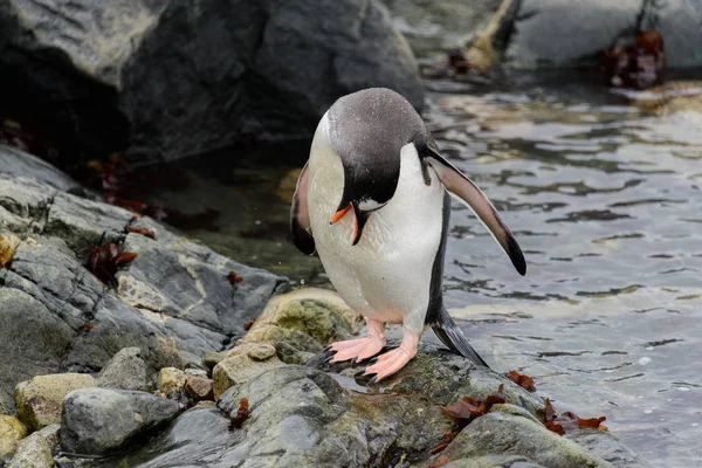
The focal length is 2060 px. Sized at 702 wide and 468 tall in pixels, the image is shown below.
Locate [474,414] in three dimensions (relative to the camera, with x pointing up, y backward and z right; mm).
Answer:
(-893, -10172, 610)

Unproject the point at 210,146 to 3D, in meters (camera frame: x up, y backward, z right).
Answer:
(0.98, -23.23, -1.59)

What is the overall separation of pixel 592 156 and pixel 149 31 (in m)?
5.53

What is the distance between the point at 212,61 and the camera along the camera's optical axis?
72.8 feet

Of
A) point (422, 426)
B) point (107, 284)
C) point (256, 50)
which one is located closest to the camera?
point (422, 426)

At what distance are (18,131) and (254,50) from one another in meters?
3.61

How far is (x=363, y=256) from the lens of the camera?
11.0 meters

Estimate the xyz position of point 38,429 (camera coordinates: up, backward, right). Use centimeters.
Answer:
(-101, -1059, -161)

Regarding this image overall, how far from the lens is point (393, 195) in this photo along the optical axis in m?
10.6

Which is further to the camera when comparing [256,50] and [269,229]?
[256,50]

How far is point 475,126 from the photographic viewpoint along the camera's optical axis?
82.9 feet

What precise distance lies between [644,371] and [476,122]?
11676 mm

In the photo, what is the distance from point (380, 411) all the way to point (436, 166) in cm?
147

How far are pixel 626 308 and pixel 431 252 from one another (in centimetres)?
537

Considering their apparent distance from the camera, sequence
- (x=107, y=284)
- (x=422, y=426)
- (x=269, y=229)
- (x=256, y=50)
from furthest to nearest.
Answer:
(x=256, y=50) > (x=269, y=229) > (x=107, y=284) > (x=422, y=426)

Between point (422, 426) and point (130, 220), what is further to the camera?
point (130, 220)

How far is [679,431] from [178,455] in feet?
13.2

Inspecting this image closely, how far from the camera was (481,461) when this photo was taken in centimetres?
921

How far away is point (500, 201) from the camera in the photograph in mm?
20531

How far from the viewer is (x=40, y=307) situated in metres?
11.9

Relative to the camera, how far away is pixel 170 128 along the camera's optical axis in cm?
2203

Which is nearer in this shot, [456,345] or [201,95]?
[456,345]

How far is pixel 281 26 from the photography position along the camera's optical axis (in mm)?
23125
